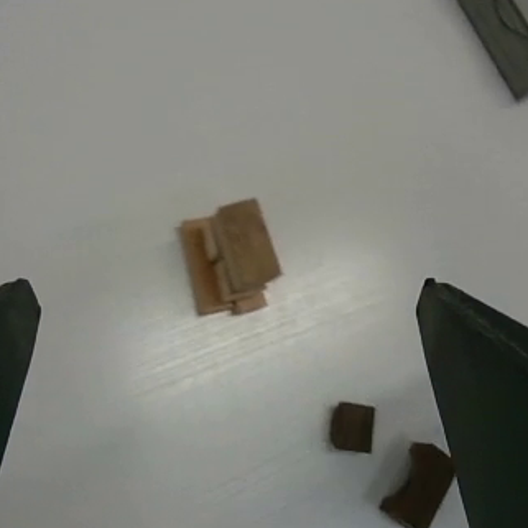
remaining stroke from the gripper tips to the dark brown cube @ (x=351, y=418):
11.7 centimeters.
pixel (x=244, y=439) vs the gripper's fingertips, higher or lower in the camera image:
Lower.
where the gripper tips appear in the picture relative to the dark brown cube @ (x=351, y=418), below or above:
Above.
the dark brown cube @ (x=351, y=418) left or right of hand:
Right.
